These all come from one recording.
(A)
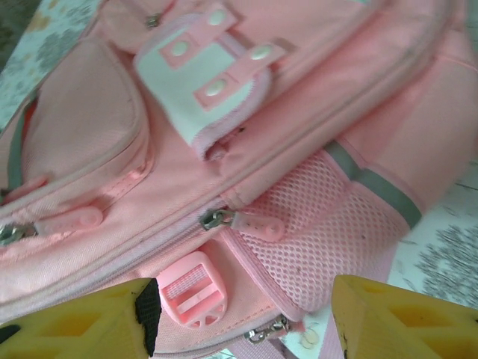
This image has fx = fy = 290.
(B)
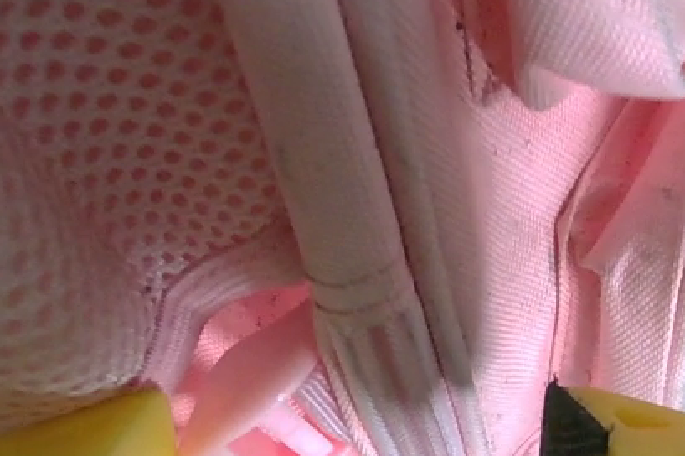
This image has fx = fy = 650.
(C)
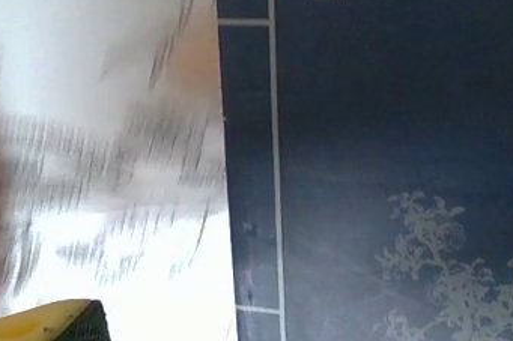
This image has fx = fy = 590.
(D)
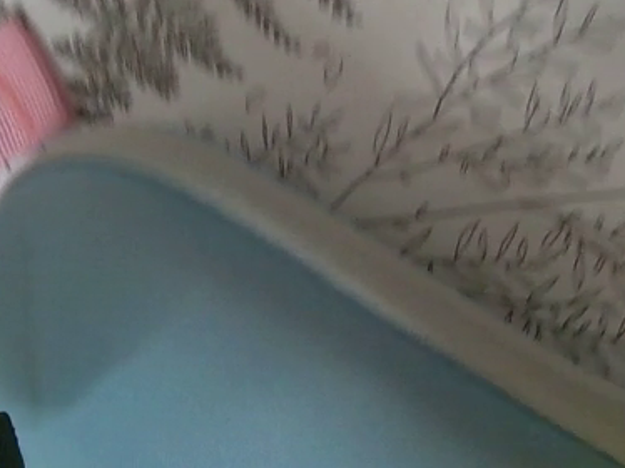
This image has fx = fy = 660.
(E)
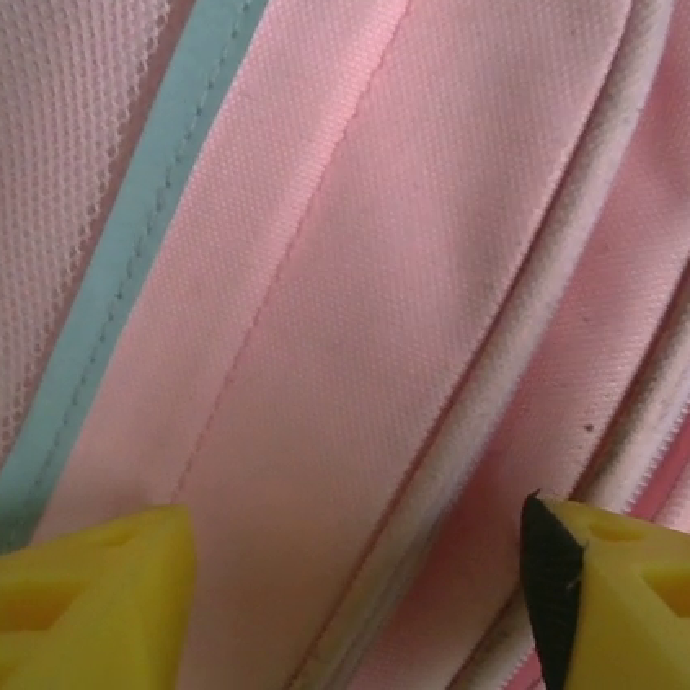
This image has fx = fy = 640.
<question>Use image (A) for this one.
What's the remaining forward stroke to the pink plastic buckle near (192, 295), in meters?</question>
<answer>Roughly 0.05 metres.</answer>
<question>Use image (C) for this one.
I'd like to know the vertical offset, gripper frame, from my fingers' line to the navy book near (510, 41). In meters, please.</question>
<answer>Up 0.04 metres.</answer>
